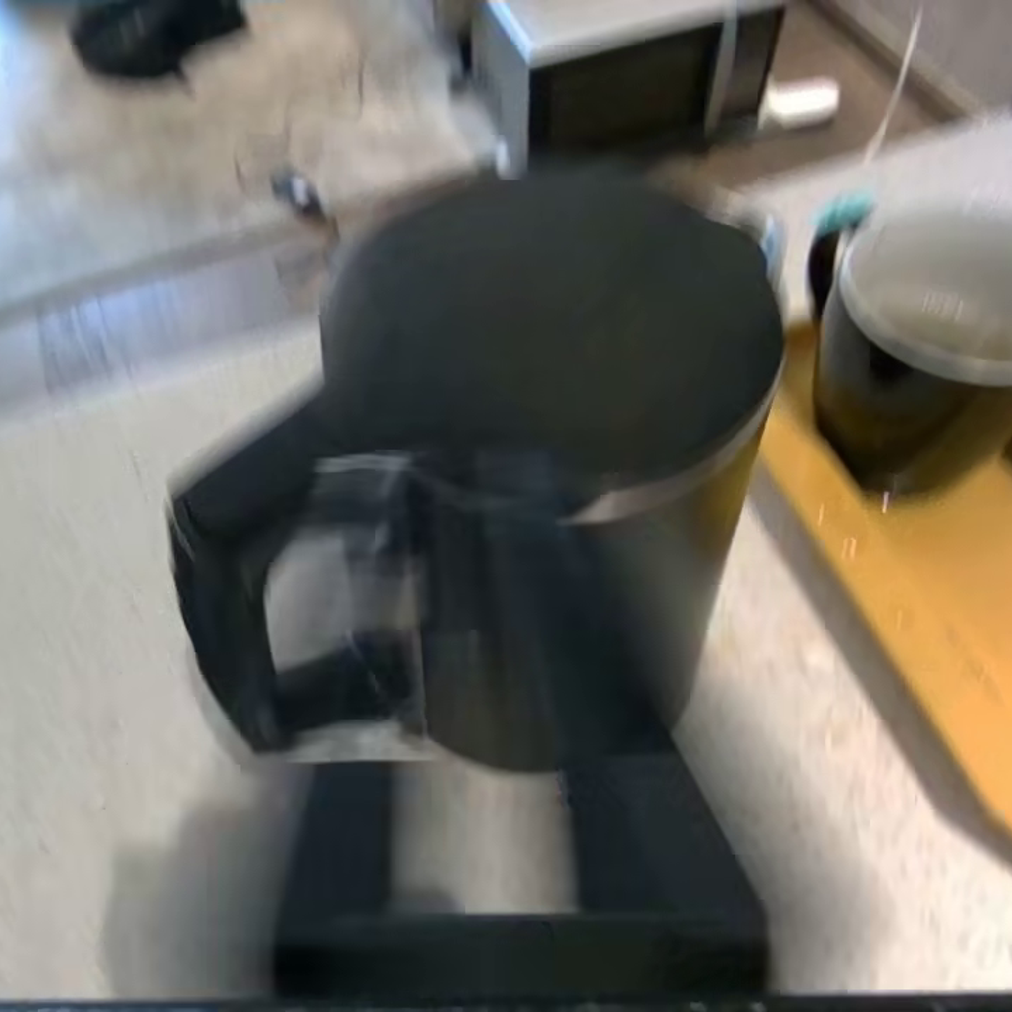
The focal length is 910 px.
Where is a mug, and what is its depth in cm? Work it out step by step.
Pixel: (966, 297)
Opposite edges: (964, 211), (973, 467)
Apparent span = sqrt((973 - 964)^2 + (467 - 211)^2) = 256 px
True span: about 10.4 cm
Depth = focal length * true span / apparent span = 910 * 10.4 / 256 = 37.0 cm
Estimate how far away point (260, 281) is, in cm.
181.1
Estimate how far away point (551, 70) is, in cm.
163.2
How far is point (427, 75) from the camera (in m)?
2.107
